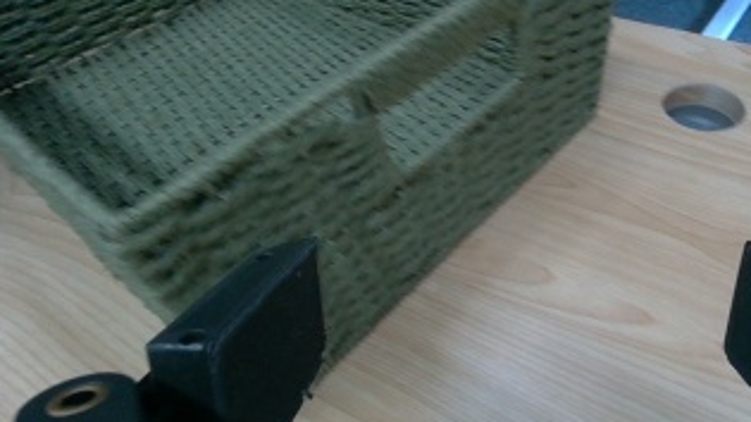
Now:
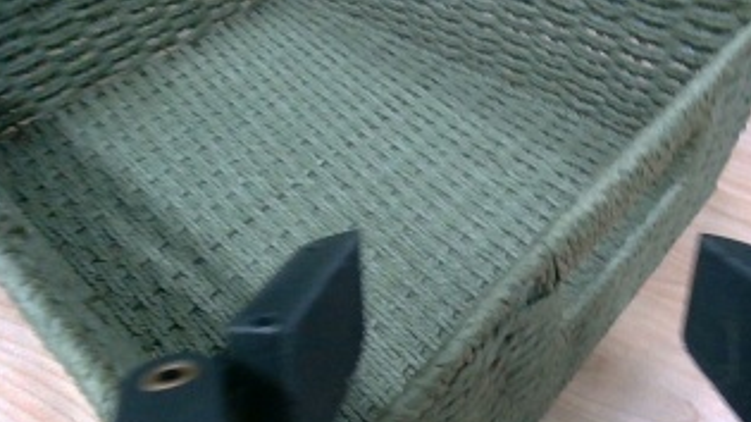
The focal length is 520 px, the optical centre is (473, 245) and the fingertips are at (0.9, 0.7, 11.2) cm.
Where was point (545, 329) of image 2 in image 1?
[368, 149]
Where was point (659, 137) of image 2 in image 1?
[456, 13]
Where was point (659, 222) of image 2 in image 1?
[502, 109]
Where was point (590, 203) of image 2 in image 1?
[391, 51]
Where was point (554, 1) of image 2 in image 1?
out of view
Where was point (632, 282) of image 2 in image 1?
[500, 172]
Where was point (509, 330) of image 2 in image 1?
[327, 134]
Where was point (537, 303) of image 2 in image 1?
[354, 122]
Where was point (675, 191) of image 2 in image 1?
[514, 84]
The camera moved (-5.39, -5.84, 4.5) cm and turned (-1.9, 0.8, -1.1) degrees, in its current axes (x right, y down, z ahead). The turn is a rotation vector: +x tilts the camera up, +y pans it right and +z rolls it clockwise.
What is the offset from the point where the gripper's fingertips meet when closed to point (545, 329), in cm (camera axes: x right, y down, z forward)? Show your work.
Match in image 1: (368, 149)
Lens distortion: small
With the camera's turn undone = (368, 149) rotated by (1.9, -0.8, 1.1) degrees = (362, 129)
Parallax in y = 129 − 329 = -200 px
Pixels from centre = 129 − 245 = -116 px
Depth = (focal length × move down − pixels from centre × move ahead) ÷ parallax = (520 × (-5.84) − (-116) × 4.5) ÷ (-200) = (-3036.8 − (-522)) ÷ (-200) = -2514.8 ÷ (-200) = 12.6 cm
Right of the camera = (x − centre x) × depth ÷ focal length = (545 − 473) × 12.6 ÷ 520 = 1.7 cm
Down from the camera = (y − centre y) × depth ÷ focal length = (329 − 245) × 12.6 ÷ 520 = 2.0 cm
From the fingertips = (right, down, depth) − fingertips = (1.7, 2.0, 12.6) − (0.9, 0.7, 11.2) = (0.8, 1.3, 1.4) cm
Between the fingers? maybe
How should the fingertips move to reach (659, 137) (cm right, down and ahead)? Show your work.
Match in image 1: (456, 13)
Lens distortion: small
With the camera's turn undone = (456, 13) rotated by (1.9, -0.8, 1.1) degrees = (453, -8)
Parallax in x = 453 − 659 = -206 px
Pixels from centre = 453 − 473 = -20 px
Depth = (focal length × move right − pixels from centre × move ahead) ÷ parallax = (520 × (-5.39) − (-20) × 4.5) ÷ (-206) = (-2802.8 − (-90)) ÷ (-206) = -2712.8 ÷ (-206) = 13.2 cm
Right of the camera = (x − centre x) × depth ÷ focal length = (659 − 473) × 13.2 ÷ 520 = 4.7 cm
Down from the camera = (y − centre y) × depth ÷ focal length = (137 − 245) × 13.2 ÷ 520 = -2.7 cm
From the fingertips = (right, down, depth) − fingertips = (4.7, -2.7, 13.2) − (0.9, 0.7, 11.2) = (3.8, -3.4, 2.0) cm
Between the fingers? no
